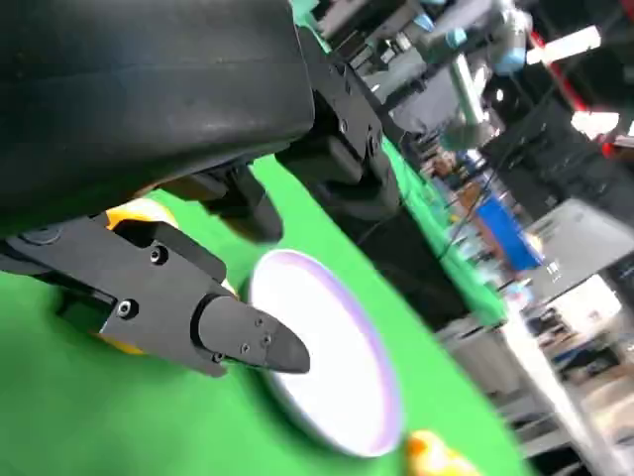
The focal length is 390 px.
How do the point at (199, 395) and the point at (452, 404) compare, which is closer to the camera?
A) the point at (199, 395)
B) the point at (452, 404)

A) the point at (199, 395)

If I'm looking through this camera, how far away is the point at (604, 74)?
A) 4.88m
B) 3.23m

A) 4.88m

Along the viewing direction, how far away is the point at (512, 183)?
A) 0.75m
B) 1.66m
C) 1.12m
D) 2.46m

D) 2.46m

Give me the range from the camera to the point at (530, 173).
A) 4.99m
B) 10.35m
C) 2.41m
D) 1.16m

C) 2.41m

Please identify which of the point at (376, 365) and the point at (539, 20) is nearest the camera.
A) the point at (539, 20)
B) the point at (376, 365)

B) the point at (376, 365)

